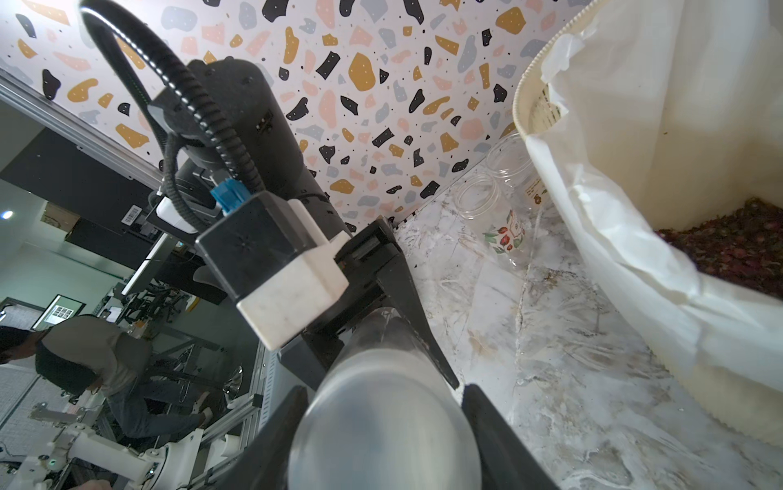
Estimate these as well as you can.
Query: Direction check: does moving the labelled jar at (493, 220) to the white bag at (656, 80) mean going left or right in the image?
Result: Right.
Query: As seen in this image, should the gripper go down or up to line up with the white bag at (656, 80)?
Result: Up.
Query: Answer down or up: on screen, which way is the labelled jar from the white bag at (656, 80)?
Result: Down.
